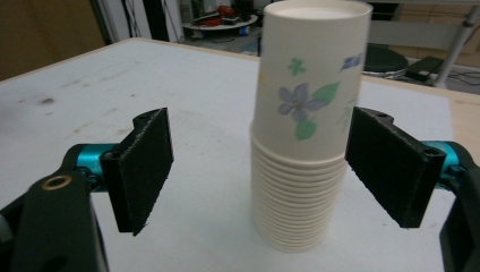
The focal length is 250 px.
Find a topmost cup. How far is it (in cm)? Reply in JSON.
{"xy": [315, 30], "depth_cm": 11.0}
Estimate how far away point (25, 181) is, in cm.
29.0
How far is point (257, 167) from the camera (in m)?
0.176
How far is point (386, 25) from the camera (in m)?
1.636
